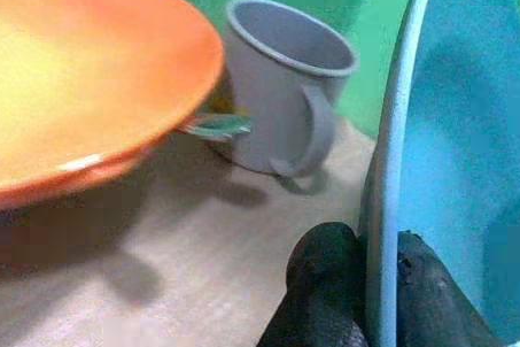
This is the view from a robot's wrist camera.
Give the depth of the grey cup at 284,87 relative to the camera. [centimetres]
24.8
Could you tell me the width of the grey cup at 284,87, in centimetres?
6.4
